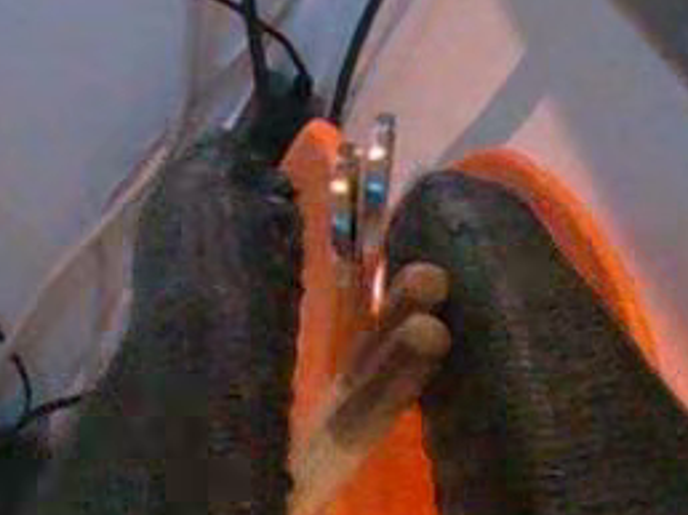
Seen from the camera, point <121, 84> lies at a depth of 53.2 centimeters.
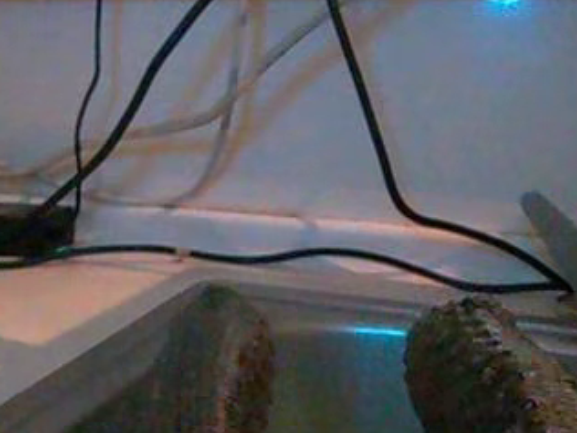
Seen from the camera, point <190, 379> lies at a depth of 7.7 centimeters.
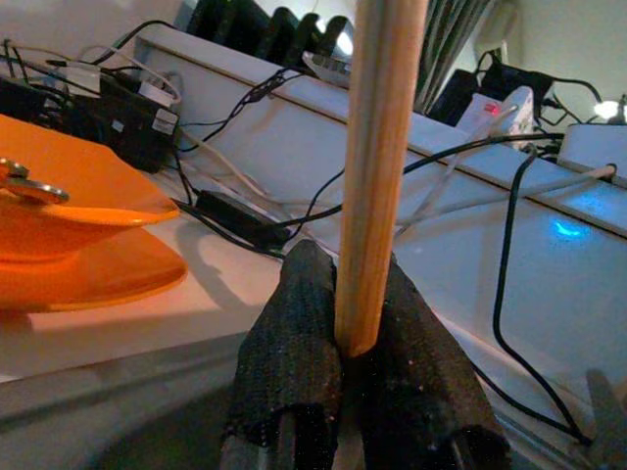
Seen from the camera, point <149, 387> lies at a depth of 19.8 centimeters.
